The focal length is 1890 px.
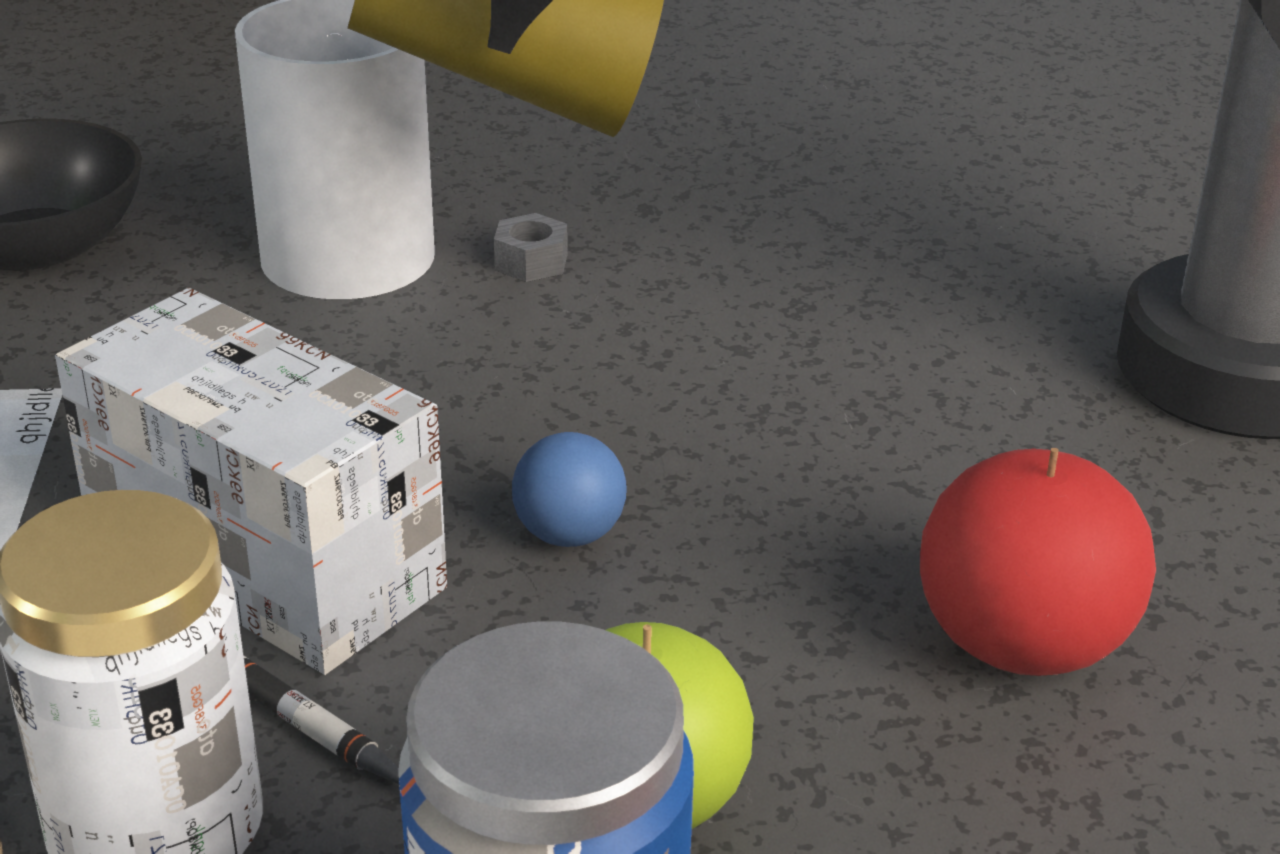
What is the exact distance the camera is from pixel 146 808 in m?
0.54

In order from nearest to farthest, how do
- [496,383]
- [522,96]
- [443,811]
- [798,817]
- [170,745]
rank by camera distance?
[443,811], [170,745], [798,817], [522,96], [496,383]

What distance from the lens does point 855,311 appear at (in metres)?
0.86

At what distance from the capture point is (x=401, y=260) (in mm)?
863

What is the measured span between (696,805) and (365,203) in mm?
374

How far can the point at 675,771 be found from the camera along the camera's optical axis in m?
0.47

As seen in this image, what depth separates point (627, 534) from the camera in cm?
71.8

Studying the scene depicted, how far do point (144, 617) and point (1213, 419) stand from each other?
458 millimetres

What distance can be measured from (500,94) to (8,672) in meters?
0.59

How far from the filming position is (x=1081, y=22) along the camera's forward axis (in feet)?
3.77

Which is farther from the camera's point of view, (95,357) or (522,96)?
(522,96)

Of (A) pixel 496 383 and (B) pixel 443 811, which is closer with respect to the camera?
(B) pixel 443 811

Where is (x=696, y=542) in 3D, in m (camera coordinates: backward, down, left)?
(-0.714, 0.044, -0.021)

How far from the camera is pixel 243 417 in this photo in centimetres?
63.5

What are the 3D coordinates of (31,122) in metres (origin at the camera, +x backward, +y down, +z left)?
(-0.921, -0.148, 0.297)

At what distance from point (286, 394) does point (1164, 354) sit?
0.36m

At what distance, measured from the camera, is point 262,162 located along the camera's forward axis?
0.84 metres
